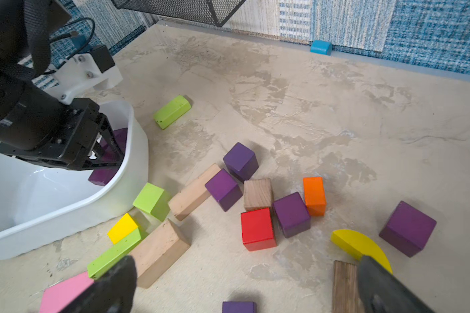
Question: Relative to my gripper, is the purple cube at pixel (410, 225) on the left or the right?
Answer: right

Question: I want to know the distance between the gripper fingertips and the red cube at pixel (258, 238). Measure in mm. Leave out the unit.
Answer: 128

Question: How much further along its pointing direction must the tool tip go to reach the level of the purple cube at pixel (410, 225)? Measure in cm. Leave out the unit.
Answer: 8.4

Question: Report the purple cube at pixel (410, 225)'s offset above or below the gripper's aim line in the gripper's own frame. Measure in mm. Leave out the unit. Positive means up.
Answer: -58

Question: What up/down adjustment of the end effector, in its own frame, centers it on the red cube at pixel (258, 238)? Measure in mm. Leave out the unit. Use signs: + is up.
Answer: -85

